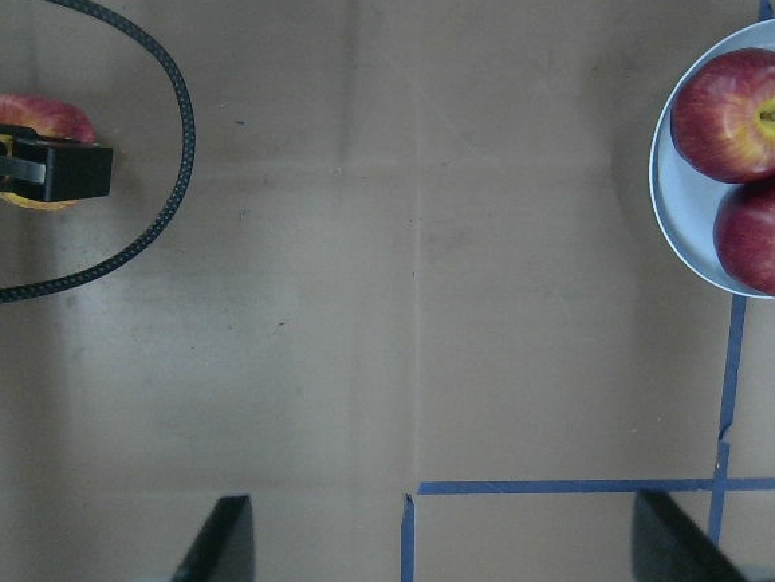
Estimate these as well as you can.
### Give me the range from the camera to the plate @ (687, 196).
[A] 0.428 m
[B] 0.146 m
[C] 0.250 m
[A] 0.428 m

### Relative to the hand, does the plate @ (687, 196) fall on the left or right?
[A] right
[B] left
[A] right

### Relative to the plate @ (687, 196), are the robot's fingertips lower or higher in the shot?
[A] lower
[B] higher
[A] lower

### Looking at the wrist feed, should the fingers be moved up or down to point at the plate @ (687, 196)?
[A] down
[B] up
[B] up

